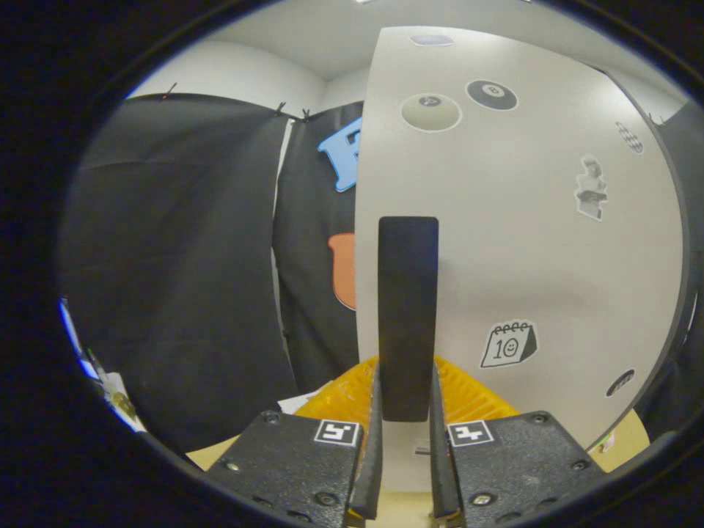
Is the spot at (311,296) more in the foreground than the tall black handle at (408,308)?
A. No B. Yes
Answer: A. No
